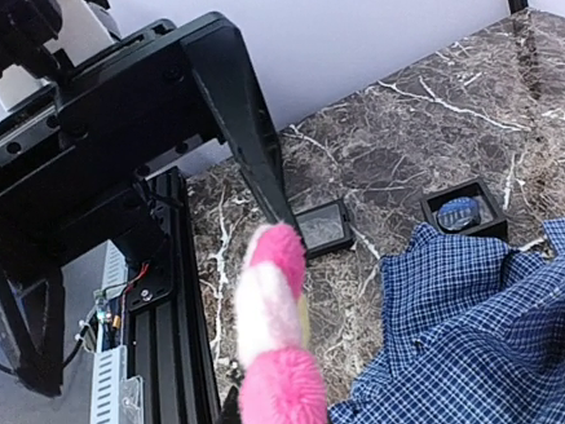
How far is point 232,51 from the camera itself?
0.450 feet

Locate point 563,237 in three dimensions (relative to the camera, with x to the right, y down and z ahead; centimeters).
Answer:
(24.1, 2.6, 32.9)

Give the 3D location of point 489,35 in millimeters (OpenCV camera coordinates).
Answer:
(358, -296, 661)

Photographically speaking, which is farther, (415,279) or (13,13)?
(415,279)

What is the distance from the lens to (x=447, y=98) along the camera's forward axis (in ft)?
1.888

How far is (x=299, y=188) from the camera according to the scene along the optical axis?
56.5 cm

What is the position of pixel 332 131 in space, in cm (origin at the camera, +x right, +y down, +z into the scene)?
(7.3, -11.7, 63.3)

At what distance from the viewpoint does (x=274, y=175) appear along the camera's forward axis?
0.126m

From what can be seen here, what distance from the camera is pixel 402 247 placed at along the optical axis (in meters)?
0.423

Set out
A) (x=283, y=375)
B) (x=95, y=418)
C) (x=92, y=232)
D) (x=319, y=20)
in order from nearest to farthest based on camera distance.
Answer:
(x=283, y=375)
(x=92, y=232)
(x=95, y=418)
(x=319, y=20)

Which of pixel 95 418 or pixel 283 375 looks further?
pixel 95 418

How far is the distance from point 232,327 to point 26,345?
1.073 feet

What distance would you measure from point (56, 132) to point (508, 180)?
1.377 ft

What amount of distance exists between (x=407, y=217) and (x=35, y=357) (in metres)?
0.392

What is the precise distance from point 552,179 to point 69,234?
0.431 m

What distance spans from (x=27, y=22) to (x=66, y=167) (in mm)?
65

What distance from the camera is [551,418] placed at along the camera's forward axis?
0.593 feet

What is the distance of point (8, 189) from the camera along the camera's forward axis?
0.150 metres

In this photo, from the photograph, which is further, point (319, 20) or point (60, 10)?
point (319, 20)

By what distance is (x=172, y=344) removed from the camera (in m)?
0.441

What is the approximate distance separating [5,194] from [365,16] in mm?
659

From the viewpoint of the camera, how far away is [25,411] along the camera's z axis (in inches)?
17.37

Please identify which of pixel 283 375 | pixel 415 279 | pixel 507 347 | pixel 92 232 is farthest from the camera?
pixel 415 279
